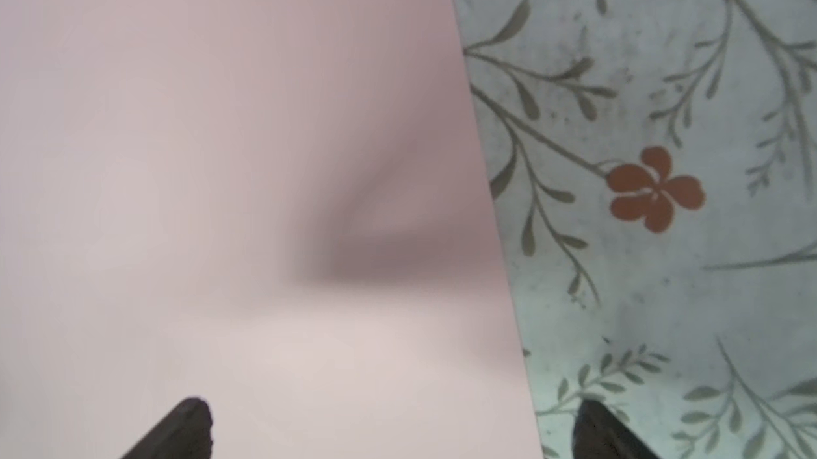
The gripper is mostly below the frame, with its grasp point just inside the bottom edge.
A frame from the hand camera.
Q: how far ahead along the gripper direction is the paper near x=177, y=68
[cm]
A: 6.1 centimetres.
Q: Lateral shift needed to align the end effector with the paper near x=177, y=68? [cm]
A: For the paper near x=177, y=68: 6.2 centimetres to the left.
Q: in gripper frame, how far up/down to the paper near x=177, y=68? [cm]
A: For the arm to point straight at the paper near x=177, y=68, its up/down shift in the tool frame is 5.9 centimetres up.
